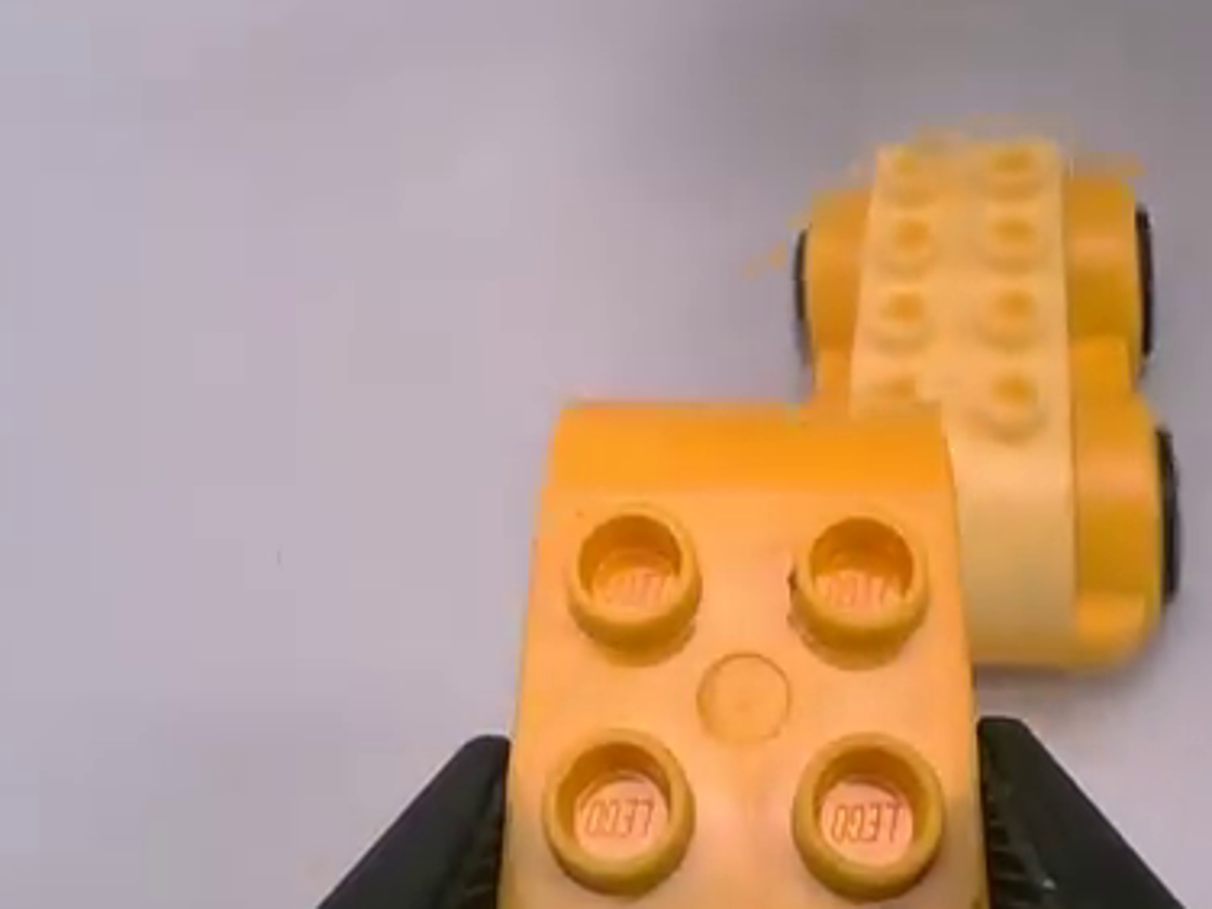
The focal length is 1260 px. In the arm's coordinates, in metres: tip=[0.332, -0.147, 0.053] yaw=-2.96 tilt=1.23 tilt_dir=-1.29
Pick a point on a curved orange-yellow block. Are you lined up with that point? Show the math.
Curved orange-yellow block: at (746, 691)
Where the gripper would land, going straight down: (743, 800)
Gap right in the image ≈ 0.003 m
Gap up in the image ≈ 0.002 m
Image right, in the arm's axes = (cos(yaw), sin(yaw)) = (cos(-2.96), sin(-2.96)) = (-0.984, -0.181)
Image up, in the arm's axes = (-sin(yaw), cos(yaw)) = (0.181, -0.984)
Move = gap right × image right + gap up × image up = 0.003 × (-0.984, -0.181) + 0.002 × (0.181, -0.984) = (-0.003, -0.003) m
Target = tip + move = (0.332, -0.147) + (-0.003, -0.003) = (0.329, -0.150) m
Distance to move = √((-0.003)² + (-0.003)²) = 0.004 m
Lined up (within 0.02 m)? 0.004 < 0.02, so yes
